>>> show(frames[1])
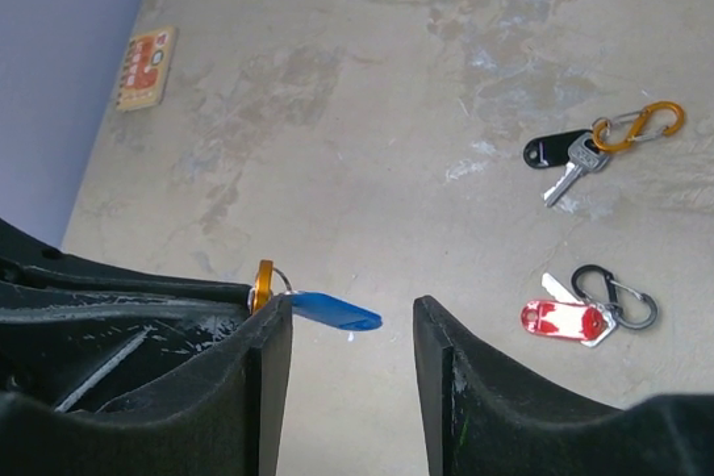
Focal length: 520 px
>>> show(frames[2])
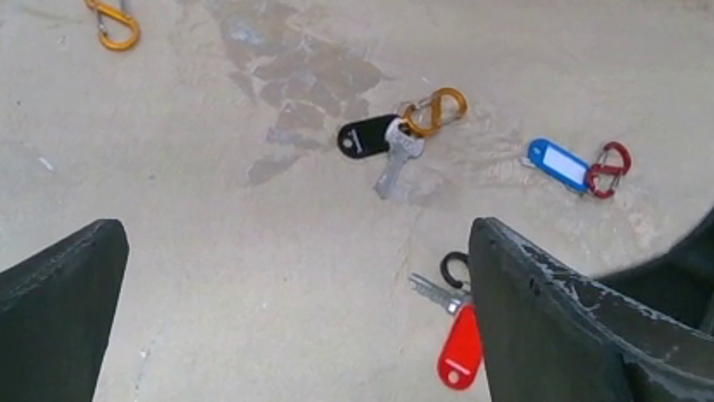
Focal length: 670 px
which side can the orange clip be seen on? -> left
